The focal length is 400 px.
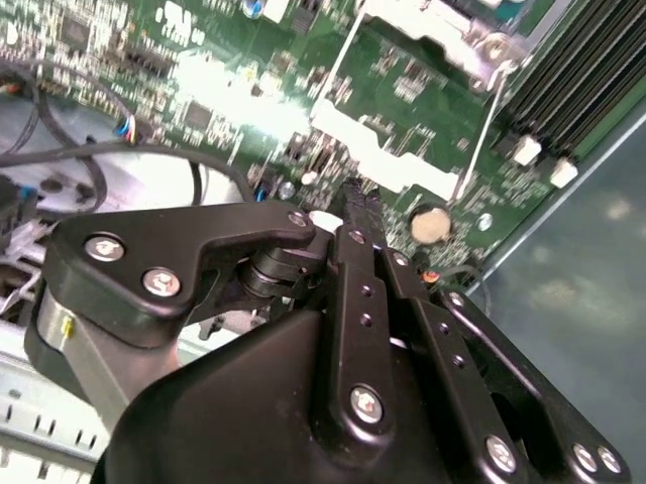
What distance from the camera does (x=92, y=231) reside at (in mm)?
73

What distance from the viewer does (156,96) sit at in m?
0.179

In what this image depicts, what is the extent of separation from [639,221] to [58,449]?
26.8cm

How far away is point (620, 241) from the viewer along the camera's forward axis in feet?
0.488

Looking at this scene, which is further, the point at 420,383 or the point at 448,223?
the point at 448,223

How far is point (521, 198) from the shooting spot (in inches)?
7.65

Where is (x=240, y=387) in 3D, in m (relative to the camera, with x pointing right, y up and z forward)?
(-0.013, -0.023, 0.063)

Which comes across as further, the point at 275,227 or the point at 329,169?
the point at 329,169

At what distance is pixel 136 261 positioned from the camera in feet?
0.238

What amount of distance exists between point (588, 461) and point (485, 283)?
13.0 cm

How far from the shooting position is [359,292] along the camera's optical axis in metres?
0.091

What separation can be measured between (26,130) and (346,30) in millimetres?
151

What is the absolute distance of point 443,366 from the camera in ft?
0.264

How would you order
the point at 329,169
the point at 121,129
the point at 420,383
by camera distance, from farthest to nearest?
the point at 329,169 → the point at 121,129 → the point at 420,383

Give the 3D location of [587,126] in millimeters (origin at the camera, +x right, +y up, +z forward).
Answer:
(114, 49, 170)

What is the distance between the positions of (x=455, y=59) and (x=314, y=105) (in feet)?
0.199

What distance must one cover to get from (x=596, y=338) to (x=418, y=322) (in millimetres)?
99

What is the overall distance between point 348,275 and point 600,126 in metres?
0.149

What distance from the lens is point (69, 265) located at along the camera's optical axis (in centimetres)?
6.6

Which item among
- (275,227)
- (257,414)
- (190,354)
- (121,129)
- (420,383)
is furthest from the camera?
(121,129)

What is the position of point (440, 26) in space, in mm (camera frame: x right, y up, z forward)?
(46, 82, 153)

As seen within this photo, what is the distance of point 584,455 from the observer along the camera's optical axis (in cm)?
7.9

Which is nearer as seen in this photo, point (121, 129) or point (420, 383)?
point (420, 383)
